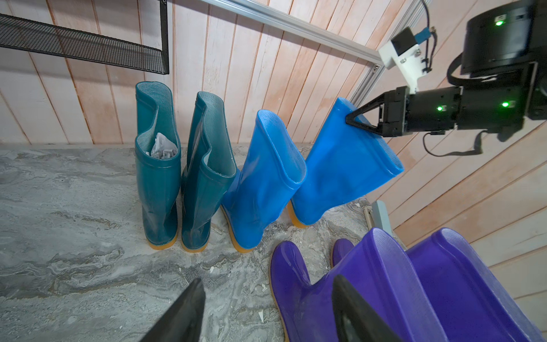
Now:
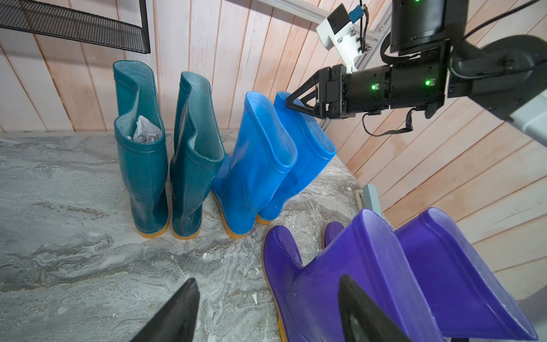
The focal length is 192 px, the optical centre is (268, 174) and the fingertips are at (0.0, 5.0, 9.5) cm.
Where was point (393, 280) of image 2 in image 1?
[406, 304]
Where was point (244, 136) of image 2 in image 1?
[255, 152]
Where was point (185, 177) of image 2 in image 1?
[198, 192]
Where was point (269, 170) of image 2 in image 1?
[279, 186]
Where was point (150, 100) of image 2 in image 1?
[168, 118]
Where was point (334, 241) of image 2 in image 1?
[344, 260]
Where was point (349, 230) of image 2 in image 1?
[359, 249]
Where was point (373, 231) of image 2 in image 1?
[384, 251]
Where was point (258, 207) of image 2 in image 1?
[267, 222]
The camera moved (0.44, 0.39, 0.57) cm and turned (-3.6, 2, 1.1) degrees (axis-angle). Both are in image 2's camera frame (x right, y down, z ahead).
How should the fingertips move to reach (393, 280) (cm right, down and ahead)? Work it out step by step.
Match in image 1: (406, 304)
Lens distortion: small
With the camera's turn undone = (406, 304) rotated by (3.6, -2, -1.1) degrees = (393, 282)
Disparity in y = 282 − 280 = 2 px, too small to triangulate
Estimated depth ≈ 19.6 cm
Right of the camera ≈ 12.8 cm
Down from the camera ≈ 10.1 cm
From the fingertips = (right, down, depth) − fingertips = (12.8, 10.1, 19.6) − (0.0, 5.0, 9.5) = (12.8, 5.1, 10.1) cm
Would the fingertips close on that exact spot? no
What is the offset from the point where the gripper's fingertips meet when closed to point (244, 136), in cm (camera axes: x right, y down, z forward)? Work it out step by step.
Match in image 1: (255, 152)
Lens distortion: small
With the camera's turn undone = (255, 152) rotated by (3.6, -2, -1.1) degrees = (248, 140)
Disparity in x = 248 − 244 = 4 px, too small to triangulate
Estimated depth ≈ 33.4 cm
Right of the camera ≈ -4.2 cm
Down from the camera ≈ -6.3 cm
From the fingertips = (right, down, depth) − fingertips = (-4.2, -6.3, 33.4) − (0.0, 5.0, 9.5) = (-4.2, -11.3, 23.9) cm
Would the fingertips close on that exact spot? no
